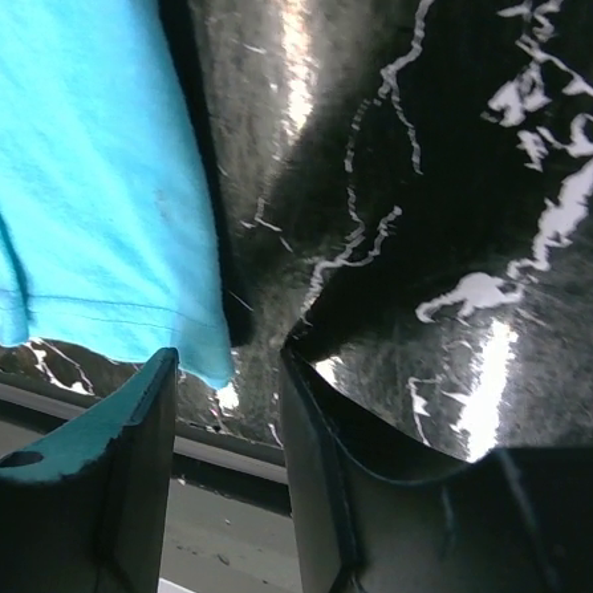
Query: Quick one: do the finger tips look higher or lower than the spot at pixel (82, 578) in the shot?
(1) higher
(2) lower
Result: 1
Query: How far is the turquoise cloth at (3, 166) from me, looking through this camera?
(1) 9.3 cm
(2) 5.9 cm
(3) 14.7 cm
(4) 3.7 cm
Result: 3
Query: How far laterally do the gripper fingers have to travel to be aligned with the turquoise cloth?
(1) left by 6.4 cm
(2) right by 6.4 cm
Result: 1
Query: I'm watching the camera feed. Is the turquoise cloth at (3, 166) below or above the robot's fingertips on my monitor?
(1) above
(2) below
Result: 1
